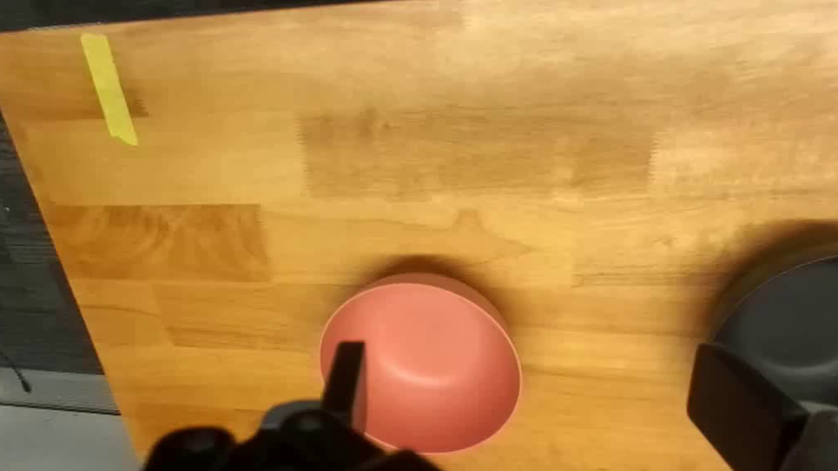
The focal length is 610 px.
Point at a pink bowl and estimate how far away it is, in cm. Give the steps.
Position in the image: (443, 372)
Edge pixels: (370, 285), (478, 443)
Size in the image = sqrt((478 - 370)^2 + (443 - 285)^2) = 191 px
Actual size: about 16.7 cm
Distance = focal length * actual size / size in the image = 610 * 16.7 / 191 = 53.3 cm
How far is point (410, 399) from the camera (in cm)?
57.5
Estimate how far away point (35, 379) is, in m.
1.826
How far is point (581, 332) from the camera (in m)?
0.519
